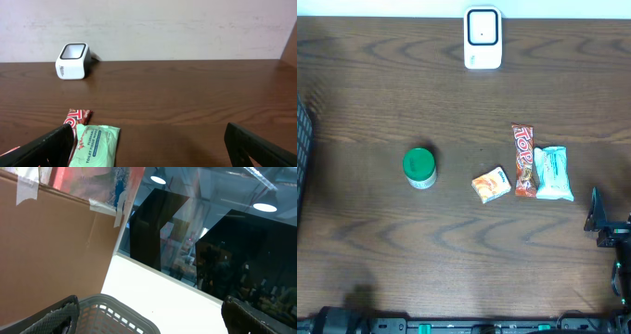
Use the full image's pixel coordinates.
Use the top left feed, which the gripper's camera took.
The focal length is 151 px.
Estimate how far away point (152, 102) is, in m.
0.378
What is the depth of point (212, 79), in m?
0.468
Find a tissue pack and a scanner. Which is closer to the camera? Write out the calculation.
Tissue pack: pixel (95, 143), depth: about 24.0 cm
Scanner: pixel (73, 61), depth: about 45.7 cm
Depths: 24.0 < 45.7
Closer to the camera: tissue pack
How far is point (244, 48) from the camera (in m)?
0.578
